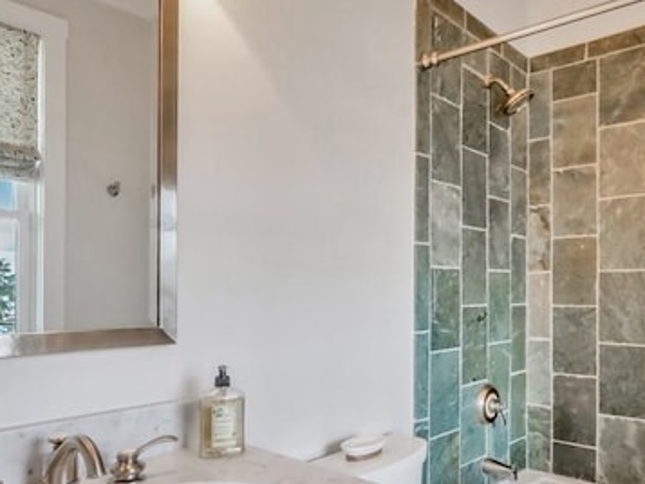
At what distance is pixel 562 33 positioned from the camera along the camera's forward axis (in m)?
2.32

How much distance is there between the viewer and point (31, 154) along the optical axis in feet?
3.33

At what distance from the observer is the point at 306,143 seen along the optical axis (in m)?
1.44

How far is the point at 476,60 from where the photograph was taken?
2.08 m

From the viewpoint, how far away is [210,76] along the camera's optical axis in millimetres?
1251

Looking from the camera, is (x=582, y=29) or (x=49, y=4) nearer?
(x=49, y=4)

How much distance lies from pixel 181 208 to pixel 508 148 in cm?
156

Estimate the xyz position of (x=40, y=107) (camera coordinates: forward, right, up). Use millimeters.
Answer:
(1032, -481, 228)

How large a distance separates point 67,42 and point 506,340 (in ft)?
5.91

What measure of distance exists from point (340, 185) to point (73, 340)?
0.79m

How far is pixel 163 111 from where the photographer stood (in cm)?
117

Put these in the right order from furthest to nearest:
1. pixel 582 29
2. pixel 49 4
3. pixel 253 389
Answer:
pixel 582 29 > pixel 253 389 > pixel 49 4

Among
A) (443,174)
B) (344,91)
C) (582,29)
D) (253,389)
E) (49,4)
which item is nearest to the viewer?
(49,4)

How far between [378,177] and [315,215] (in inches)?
11.7

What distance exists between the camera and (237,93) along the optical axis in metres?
1.30

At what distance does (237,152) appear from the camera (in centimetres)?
129

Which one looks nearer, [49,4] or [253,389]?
[49,4]

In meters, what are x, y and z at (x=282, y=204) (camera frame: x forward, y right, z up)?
(1.37, -0.09, 0.09)

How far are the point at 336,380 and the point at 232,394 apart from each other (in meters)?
0.44

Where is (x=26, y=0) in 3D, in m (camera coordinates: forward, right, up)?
(1.03, -0.50, 0.41)

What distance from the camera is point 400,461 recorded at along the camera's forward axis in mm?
1361

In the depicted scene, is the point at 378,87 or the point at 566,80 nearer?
the point at 378,87

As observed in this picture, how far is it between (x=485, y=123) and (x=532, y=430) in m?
1.32
